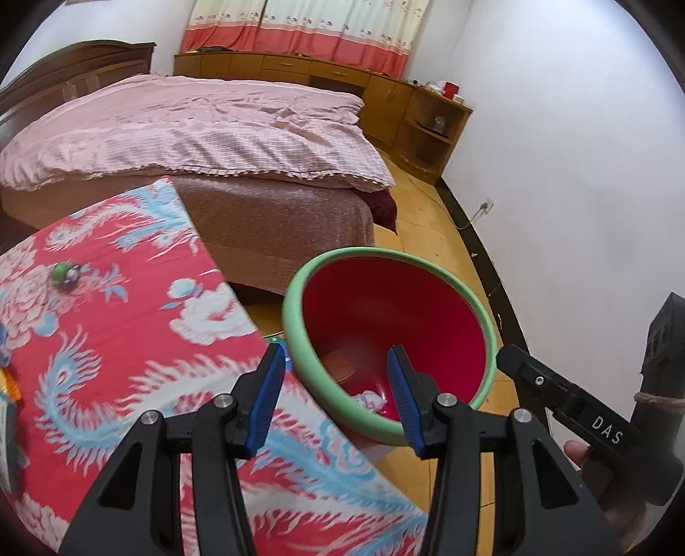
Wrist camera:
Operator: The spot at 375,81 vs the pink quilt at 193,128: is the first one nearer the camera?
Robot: no
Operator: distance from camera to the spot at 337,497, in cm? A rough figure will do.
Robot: 12 cm
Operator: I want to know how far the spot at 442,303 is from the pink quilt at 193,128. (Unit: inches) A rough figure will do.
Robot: 29 in
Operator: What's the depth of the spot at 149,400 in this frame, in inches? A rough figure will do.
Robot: 5 in
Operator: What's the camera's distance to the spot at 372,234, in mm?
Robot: 685 mm
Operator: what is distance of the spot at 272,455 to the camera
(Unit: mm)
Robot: 135 mm
